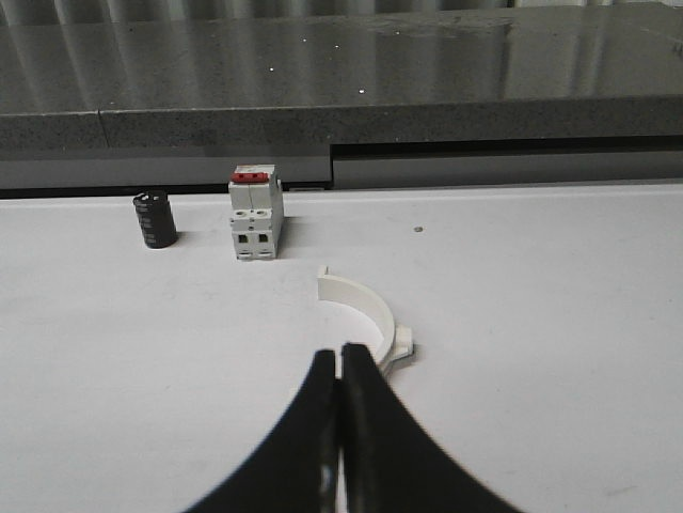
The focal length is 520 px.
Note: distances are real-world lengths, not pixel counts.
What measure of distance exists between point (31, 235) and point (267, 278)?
0.256 m

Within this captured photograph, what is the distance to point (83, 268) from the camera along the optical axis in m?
0.464

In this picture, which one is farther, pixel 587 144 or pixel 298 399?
pixel 587 144

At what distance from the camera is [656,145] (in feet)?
1.768

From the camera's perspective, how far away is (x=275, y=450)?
7.5 centimetres

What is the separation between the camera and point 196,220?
0.529 metres

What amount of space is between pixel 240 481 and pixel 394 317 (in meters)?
0.323

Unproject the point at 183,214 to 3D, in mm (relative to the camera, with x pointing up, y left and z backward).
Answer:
(31, 159, -541)

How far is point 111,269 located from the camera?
460mm

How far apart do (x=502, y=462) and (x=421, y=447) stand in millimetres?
234

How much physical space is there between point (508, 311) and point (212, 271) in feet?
0.792

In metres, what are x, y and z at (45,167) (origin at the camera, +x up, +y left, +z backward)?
(0.083, 0.315, -0.571)

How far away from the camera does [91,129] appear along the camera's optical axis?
534 mm

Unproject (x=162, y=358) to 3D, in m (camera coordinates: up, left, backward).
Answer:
(-0.078, 0.120, -0.361)

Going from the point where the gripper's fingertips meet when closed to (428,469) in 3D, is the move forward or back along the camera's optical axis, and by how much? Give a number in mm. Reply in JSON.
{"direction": "back", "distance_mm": 47}

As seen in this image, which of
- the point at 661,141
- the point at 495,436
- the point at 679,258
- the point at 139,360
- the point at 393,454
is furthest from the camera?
the point at 661,141

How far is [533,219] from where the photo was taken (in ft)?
1.633

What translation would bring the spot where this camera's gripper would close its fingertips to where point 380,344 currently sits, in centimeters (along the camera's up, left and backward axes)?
(-3.7, -2.6, -24.4)

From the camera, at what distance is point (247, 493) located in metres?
0.064

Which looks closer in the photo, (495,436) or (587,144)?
(495,436)

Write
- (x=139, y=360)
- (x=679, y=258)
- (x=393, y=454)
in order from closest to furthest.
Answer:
(x=393, y=454) < (x=139, y=360) < (x=679, y=258)

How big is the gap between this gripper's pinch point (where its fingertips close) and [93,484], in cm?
23.1

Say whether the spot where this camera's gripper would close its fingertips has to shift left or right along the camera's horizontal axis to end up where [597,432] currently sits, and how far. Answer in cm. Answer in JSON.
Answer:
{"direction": "right", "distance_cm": 14.0}

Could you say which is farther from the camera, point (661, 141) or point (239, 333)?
point (661, 141)

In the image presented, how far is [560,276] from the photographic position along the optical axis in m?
0.418

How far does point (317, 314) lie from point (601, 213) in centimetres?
29.7

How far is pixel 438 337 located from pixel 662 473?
0.145m
